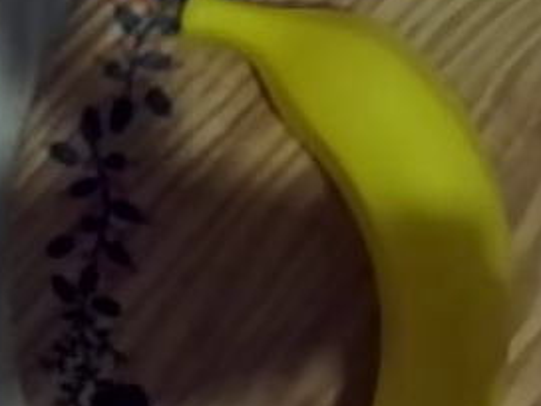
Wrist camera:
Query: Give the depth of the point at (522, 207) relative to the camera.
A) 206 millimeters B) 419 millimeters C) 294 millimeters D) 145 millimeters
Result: A
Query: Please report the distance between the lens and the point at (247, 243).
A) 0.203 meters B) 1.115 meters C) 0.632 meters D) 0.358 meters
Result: A
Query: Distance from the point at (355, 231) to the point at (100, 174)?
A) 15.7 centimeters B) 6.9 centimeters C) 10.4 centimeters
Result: B
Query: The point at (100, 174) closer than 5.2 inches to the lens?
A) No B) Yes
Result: A
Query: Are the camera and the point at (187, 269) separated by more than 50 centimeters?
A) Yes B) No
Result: B
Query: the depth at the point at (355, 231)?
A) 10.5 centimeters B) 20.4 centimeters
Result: B
